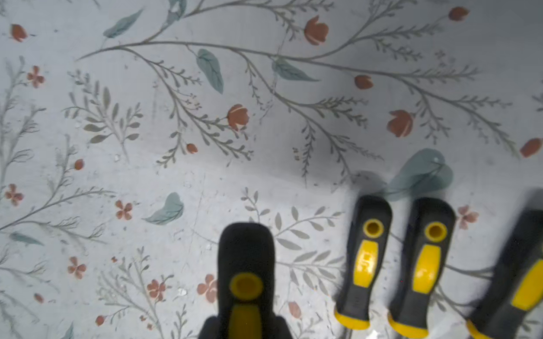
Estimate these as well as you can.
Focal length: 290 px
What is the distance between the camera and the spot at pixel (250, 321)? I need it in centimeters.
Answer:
6.8
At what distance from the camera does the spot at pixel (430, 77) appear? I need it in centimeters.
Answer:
13.4
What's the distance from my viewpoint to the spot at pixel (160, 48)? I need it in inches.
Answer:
5.9
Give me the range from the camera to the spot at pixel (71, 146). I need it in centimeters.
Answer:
16.8
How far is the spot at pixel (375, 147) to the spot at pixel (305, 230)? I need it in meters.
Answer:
0.052
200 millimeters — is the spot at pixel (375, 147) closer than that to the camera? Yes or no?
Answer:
yes
